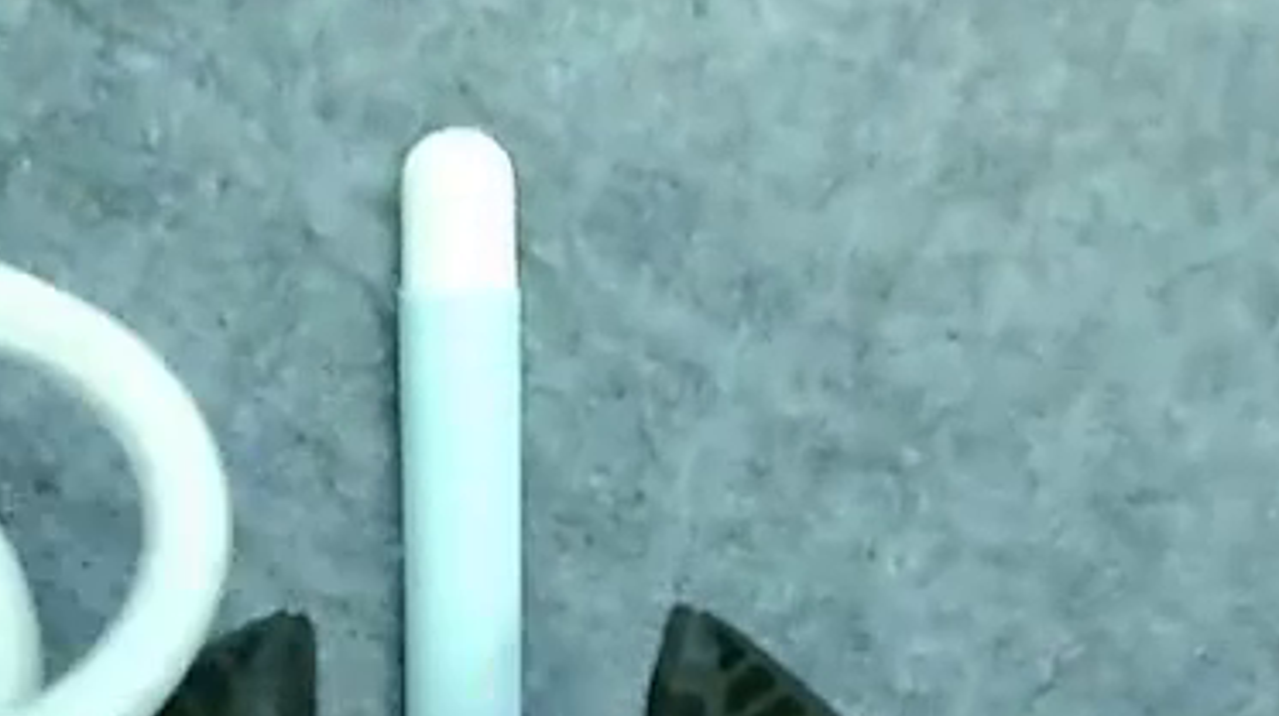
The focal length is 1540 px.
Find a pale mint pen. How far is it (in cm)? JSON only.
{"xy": [457, 405], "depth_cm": 15.6}
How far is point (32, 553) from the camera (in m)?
0.165
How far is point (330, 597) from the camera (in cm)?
16.7
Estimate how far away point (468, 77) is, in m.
0.155
